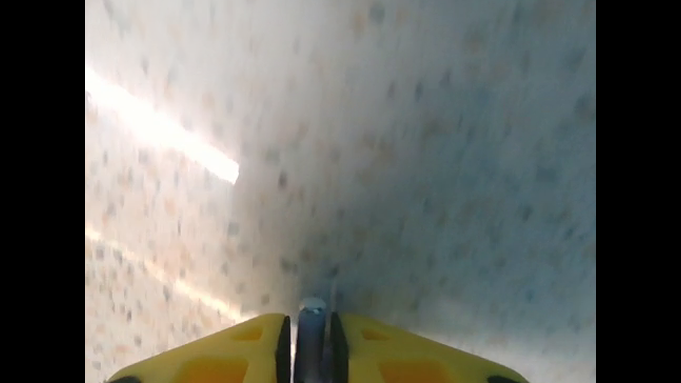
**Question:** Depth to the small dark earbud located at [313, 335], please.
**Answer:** 8.5 centimeters

